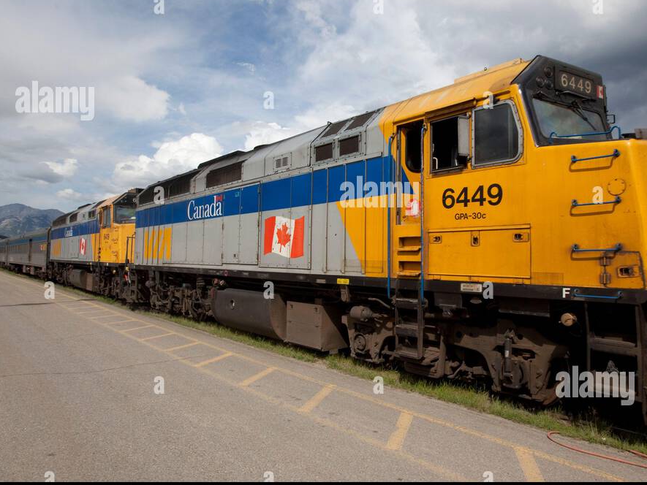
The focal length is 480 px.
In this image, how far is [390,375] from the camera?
7.79 metres

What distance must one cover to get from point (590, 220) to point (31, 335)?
12.5 m

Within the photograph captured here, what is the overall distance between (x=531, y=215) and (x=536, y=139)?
88 cm

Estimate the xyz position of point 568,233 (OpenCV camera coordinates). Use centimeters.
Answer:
(266, -10, 491)

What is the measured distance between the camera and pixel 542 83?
5.68m

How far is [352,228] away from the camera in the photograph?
8.06 meters

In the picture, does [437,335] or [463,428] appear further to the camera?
[437,335]

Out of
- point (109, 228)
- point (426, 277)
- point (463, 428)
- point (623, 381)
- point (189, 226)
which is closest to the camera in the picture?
point (623, 381)

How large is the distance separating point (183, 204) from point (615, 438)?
12672mm

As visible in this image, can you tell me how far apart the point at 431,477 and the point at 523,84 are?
4.46 metres

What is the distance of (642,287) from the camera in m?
4.35

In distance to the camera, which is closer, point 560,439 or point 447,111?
point 560,439

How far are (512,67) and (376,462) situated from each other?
16.6ft

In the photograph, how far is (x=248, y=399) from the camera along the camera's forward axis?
6.78m

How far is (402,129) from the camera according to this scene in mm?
7028

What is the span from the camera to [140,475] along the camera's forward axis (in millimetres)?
4507

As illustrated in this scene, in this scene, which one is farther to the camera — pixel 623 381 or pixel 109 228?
pixel 109 228

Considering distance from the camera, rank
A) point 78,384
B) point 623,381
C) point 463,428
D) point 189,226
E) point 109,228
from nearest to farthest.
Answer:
1. point 623,381
2. point 463,428
3. point 78,384
4. point 189,226
5. point 109,228

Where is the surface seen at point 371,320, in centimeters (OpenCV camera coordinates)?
(80, 128, 790)

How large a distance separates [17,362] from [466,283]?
815 cm

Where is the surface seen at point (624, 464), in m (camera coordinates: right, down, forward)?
(2.96, 2.19, 4.44)

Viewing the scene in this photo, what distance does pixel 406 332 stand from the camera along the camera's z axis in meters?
6.85

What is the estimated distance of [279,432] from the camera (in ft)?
17.9
